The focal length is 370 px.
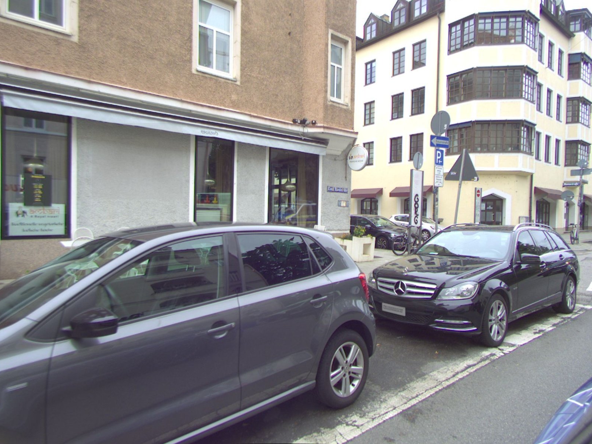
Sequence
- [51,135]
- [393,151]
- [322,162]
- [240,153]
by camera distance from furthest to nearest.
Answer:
[393,151], [322,162], [240,153], [51,135]

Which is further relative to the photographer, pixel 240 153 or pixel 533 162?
pixel 533 162

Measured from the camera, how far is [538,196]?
2520 cm

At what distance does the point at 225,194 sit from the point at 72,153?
3860mm

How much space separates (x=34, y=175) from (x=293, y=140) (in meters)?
6.35

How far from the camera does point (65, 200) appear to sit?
7.37m

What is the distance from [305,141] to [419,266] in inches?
270

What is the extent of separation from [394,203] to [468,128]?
7.15 meters

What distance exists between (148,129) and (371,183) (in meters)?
23.5

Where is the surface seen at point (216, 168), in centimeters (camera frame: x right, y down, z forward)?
(-222, -144, 1015)

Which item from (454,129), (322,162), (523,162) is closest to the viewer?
(322,162)

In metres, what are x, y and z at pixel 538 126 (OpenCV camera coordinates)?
(15.43, -5.85, 23.85)

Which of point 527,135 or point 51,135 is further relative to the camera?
point 527,135

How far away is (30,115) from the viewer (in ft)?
23.3

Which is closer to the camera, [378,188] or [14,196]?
[14,196]

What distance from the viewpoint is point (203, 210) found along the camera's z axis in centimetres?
966

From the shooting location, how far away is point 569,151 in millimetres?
28644

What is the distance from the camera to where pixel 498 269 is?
4.74m

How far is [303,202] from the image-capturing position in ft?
40.2

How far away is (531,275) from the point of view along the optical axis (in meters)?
5.11

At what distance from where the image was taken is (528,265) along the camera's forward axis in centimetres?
514

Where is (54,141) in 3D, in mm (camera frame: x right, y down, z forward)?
(-5166, -1648, 7648)

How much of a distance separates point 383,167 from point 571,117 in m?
14.8
